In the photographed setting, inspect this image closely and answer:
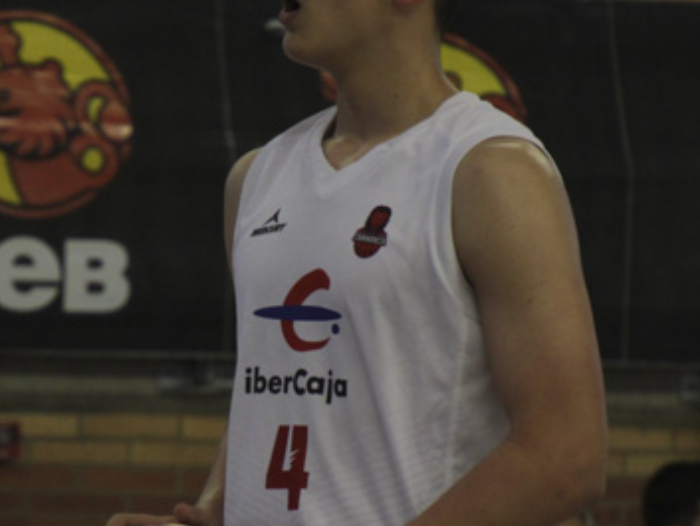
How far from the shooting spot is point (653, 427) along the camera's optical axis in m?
18.3

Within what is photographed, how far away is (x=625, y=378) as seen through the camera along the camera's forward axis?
1824 centimetres

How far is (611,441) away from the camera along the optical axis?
18.4 metres

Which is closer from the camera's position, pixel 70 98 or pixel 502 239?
pixel 502 239

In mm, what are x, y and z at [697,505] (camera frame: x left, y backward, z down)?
(-1132, -16956, 789)

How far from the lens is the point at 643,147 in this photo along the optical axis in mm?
17743

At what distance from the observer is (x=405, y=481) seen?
631 centimetres

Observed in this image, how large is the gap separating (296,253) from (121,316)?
10.7 metres

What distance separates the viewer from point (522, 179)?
20.4ft

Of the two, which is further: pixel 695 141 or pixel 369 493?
pixel 695 141

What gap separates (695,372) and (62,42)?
2.60 m

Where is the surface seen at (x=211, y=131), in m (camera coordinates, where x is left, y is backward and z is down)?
(0.46, -17.22, -0.43)

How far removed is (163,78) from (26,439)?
1.34 meters

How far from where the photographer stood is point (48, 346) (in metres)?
17.1

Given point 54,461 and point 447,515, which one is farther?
point 54,461

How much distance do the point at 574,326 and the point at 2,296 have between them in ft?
36.1

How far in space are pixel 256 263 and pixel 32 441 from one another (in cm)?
1109

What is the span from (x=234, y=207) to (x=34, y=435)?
10613mm

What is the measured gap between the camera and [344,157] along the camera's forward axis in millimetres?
6603

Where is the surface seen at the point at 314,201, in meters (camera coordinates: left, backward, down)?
(0.04, -6.53, -0.08)

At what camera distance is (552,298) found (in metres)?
6.16
